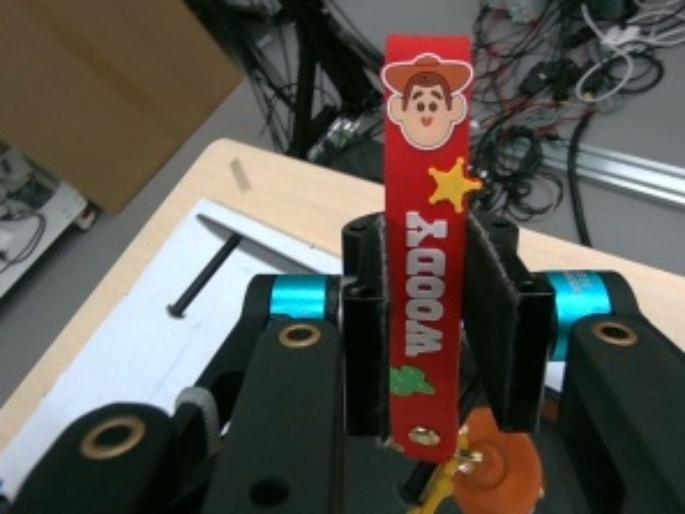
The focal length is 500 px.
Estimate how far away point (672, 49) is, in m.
1.19
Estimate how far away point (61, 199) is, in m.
1.94
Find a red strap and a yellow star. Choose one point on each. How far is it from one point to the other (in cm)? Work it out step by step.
Red strap: at (425, 344), depth ≈ 10.8 cm
Yellow star: at (453, 185), depth ≈ 9.5 cm
Difference in the image plane ≈ 3.3 cm
Depth difference = 10.8 - 9.5 = 1.3 cm
Straight-line distance = sqrt(difference in the image plane^2 + depth difference^2) = sqrt(3.3^2 + 1.3^2) = 3.5 cm
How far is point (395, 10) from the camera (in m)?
1.78
